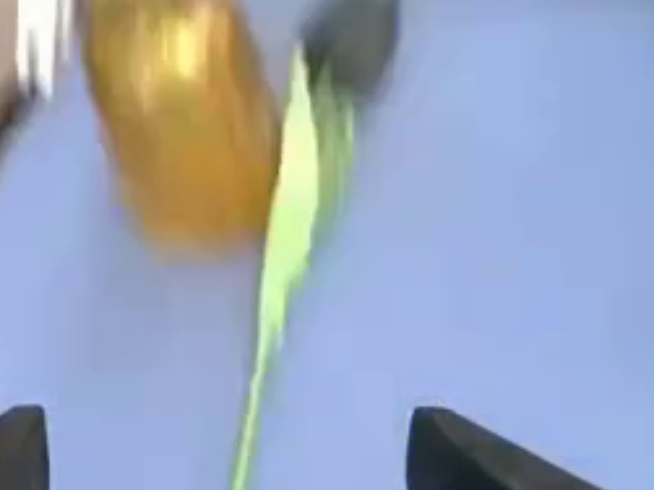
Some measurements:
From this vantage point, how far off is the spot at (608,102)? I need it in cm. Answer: 34.8
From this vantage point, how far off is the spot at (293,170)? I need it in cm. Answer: 32.8
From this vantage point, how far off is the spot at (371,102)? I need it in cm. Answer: 36.1
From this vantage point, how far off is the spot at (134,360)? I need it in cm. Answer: 30.4
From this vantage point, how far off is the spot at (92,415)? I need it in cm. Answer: 29.4
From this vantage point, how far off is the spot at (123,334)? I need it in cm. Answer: 31.1
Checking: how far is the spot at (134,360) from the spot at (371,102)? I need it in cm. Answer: 14.5
